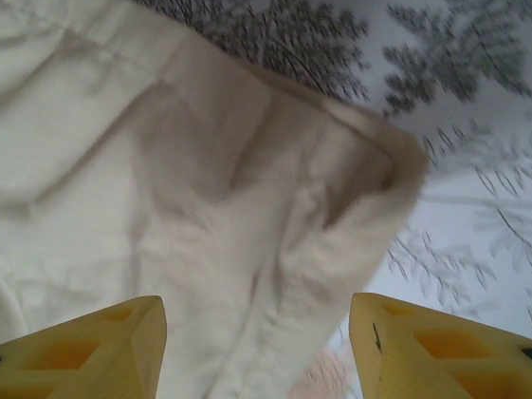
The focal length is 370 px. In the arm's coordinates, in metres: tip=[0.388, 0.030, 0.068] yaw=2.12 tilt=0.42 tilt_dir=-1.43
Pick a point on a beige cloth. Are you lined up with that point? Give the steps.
Beige cloth: at (127, 163)
Where the gripper would land: (301, 241)
Gap right in the picture ≈ -0.067 m
Gap up in the picture ≈ 0.025 m
Picture right, in the arm's axes = (cos(yaw), sin(yaw)) = (cos(2.12), sin(2.12)) = (-0.522, 0.853)
Picture up, in the arm's axes = (-sin(yaw), cos(yaw)) = (-0.853, -0.522)
Move = gap right × picture right + gap up × picture up = -0.067 × (-0.522, 0.853) + 0.025 × (-0.853, -0.522) = (0.014, -0.070) m
Target = tip + move = (0.388, 0.030) + (0.014, -0.070) = (0.402, -0.040) m
Length of the move = √(0.014² + (-0.070)²) = 0.071 m
Lined up (within 0.02 m)? 0.071 ≥ 0.02, so no
